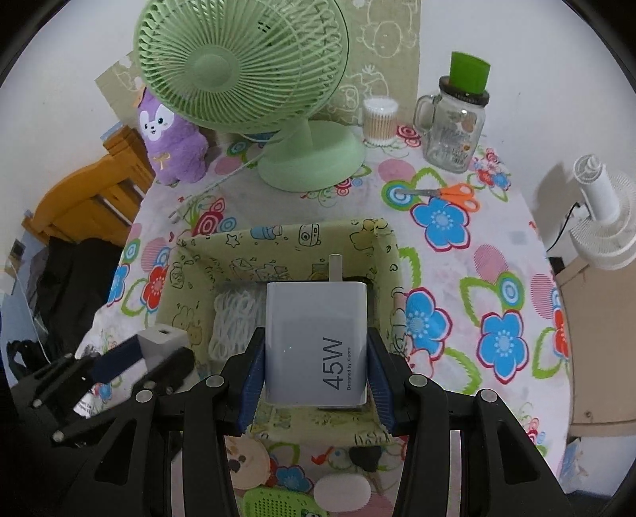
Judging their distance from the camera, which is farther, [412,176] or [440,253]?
[412,176]

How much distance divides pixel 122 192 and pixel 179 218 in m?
0.341

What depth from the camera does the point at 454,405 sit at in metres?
0.066

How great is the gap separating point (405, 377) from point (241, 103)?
0.802 feet

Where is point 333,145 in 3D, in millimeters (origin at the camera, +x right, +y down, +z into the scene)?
(27, -198, 347)

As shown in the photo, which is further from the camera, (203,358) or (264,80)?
(203,358)

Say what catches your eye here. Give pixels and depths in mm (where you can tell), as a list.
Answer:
- green lid [469,73]
- bigger white charger [316,342]: 101 mm
- green fan [254,76]: 150 mm

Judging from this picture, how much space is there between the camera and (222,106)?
184 millimetres

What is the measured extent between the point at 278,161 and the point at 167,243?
222 mm

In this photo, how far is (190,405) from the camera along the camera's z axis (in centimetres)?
6.3

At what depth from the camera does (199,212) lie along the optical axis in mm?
359

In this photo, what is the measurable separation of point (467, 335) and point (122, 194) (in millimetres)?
793

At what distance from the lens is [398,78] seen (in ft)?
1.007

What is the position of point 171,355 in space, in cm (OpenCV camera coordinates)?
(-9.1, 5.2, 12.7)

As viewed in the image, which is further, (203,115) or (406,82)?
(406,82)

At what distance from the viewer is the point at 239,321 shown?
241 mm

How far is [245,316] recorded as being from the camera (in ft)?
0.796

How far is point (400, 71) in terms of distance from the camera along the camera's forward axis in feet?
0.963
